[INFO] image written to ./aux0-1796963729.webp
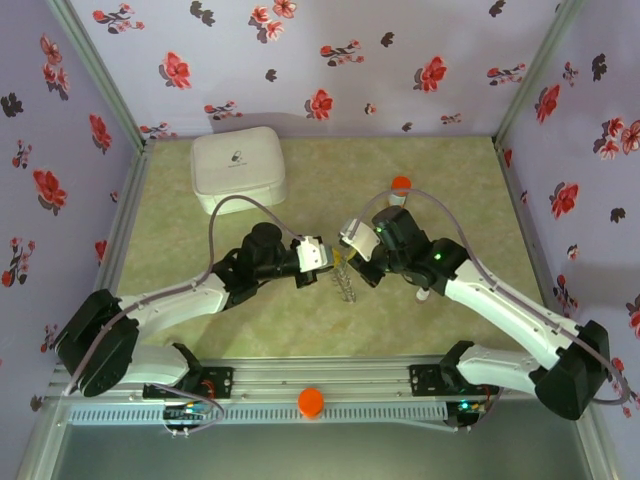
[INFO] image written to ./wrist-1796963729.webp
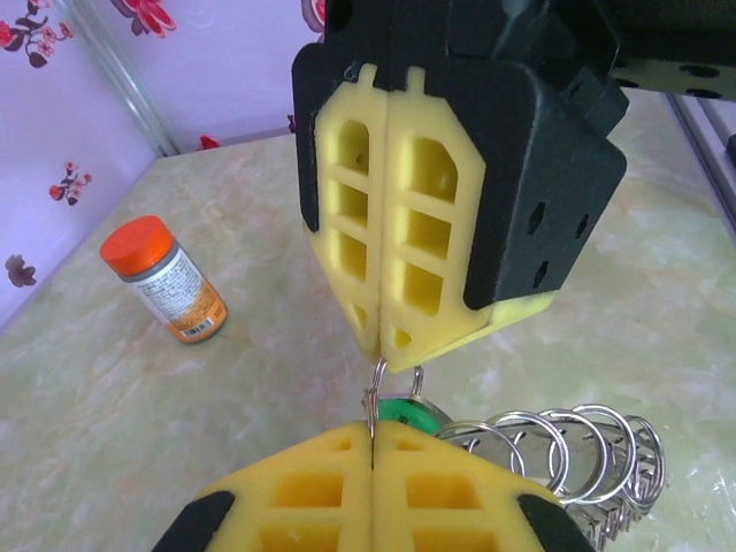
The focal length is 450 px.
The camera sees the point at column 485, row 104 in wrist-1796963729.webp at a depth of 63 millimeters.
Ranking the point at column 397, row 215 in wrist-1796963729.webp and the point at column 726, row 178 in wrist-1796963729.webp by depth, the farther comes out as the point at column 726, row 178 in wrist-1796963729.webp.
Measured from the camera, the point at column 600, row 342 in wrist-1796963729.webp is 293 millimeters away.
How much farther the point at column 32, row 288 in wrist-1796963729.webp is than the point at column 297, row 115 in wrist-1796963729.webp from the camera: 473 millimeters.
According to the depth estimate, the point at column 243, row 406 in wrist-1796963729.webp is 341 millimeters from the camera.
